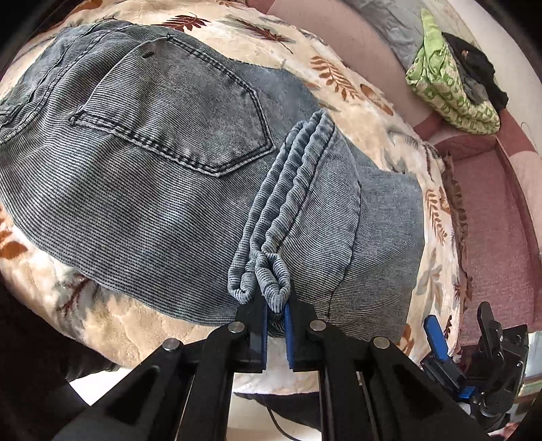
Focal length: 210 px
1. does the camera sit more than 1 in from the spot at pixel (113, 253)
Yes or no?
yes
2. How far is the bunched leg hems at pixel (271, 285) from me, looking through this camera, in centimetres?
10.1 cm
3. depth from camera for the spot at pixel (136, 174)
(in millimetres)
82 mm
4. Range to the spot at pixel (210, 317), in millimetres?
102 mm
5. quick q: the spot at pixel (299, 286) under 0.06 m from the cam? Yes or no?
no
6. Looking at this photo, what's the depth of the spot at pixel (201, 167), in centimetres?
10.7 cm
